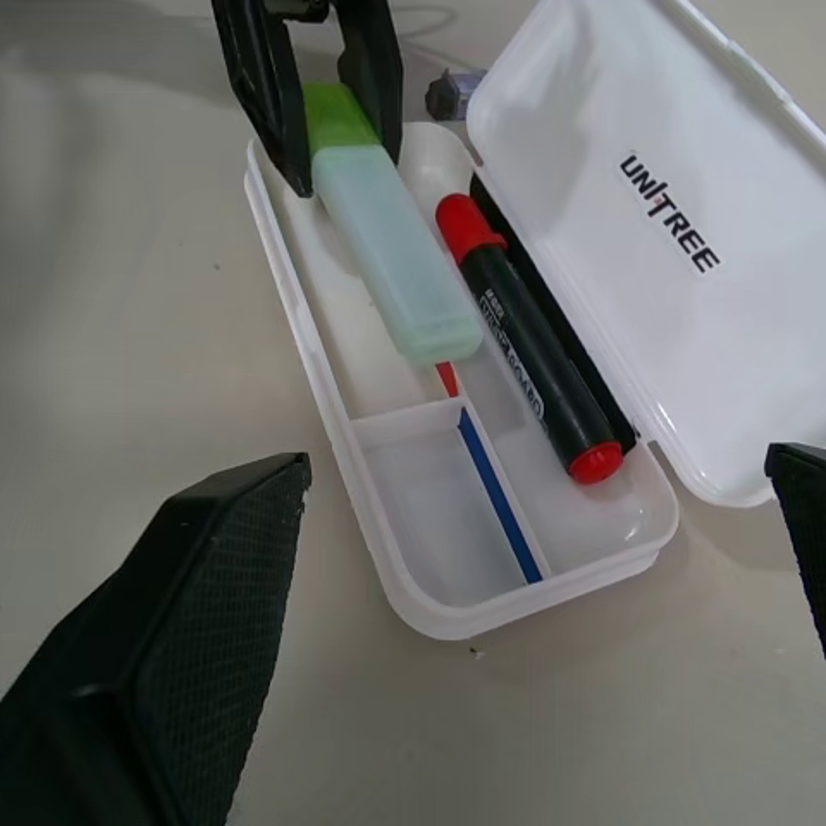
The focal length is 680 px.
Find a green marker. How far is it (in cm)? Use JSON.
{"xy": [425, 310], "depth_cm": 18.8}
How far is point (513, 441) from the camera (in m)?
0.207
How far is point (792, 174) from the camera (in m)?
0.194
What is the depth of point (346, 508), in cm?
19.1
